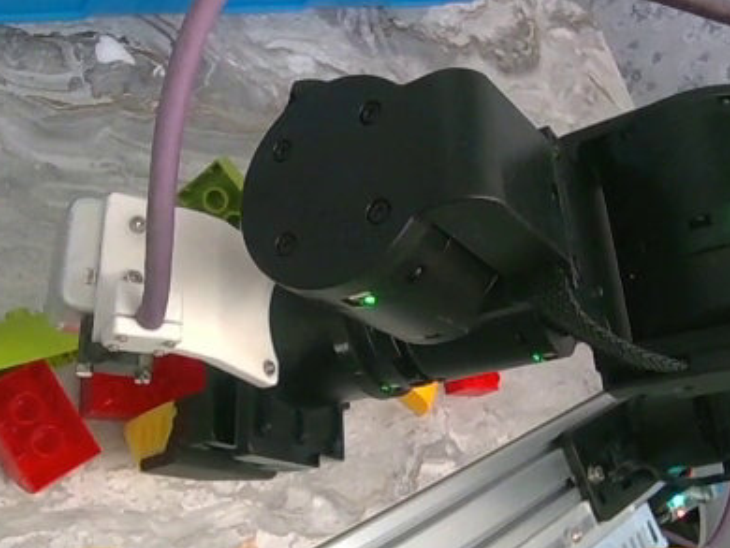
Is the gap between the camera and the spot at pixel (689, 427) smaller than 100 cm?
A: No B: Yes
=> B
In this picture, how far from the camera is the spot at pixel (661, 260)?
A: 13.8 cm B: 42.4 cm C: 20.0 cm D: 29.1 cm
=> C
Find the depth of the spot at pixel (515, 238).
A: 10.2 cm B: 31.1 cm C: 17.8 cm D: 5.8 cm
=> C
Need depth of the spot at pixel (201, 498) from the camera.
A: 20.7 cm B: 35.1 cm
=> B
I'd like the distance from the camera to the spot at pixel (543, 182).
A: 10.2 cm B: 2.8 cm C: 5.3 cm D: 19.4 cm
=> D
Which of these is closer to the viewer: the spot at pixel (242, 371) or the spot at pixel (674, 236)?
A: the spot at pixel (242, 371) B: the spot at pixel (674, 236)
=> B
